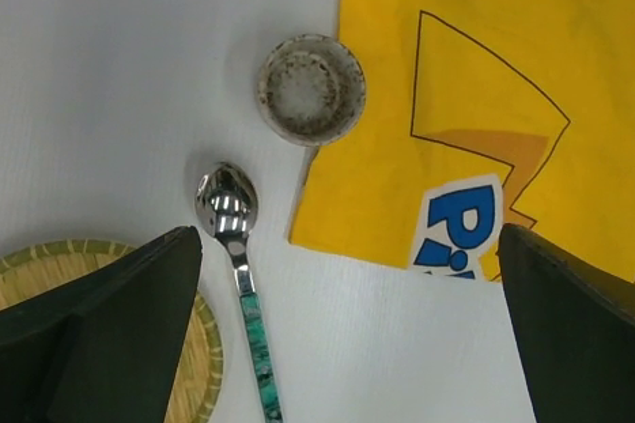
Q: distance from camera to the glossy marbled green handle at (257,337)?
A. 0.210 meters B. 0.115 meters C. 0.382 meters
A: C. 0.382 meters
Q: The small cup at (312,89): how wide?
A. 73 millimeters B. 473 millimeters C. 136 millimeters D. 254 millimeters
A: A. 73 millimeters
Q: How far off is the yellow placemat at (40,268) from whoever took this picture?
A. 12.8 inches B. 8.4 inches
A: A. 12.8 inches
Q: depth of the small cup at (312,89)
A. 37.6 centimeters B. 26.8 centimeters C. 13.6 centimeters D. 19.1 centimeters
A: A. 37.6 centimeters
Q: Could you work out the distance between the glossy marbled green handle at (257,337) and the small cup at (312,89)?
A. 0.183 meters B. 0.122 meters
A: A. 0.183 meters
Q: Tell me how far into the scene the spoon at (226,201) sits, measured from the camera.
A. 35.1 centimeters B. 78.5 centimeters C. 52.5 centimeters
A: A. 35.1 centimeters
